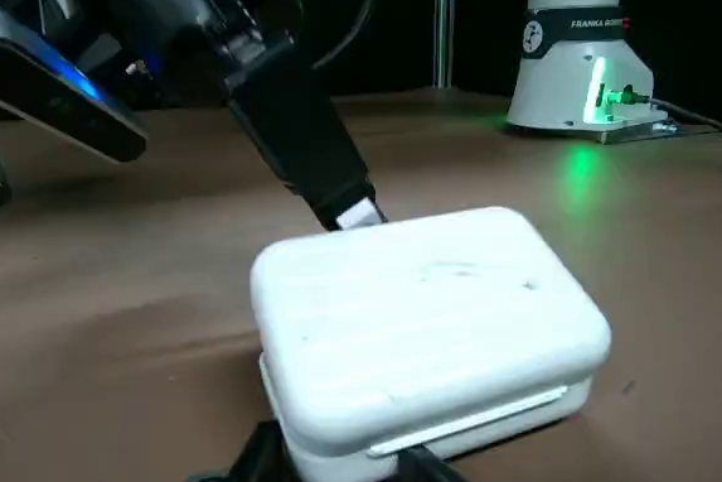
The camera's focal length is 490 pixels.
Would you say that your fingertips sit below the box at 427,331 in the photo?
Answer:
Yes.
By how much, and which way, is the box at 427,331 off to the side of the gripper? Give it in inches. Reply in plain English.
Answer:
Looks like 1 inch right.
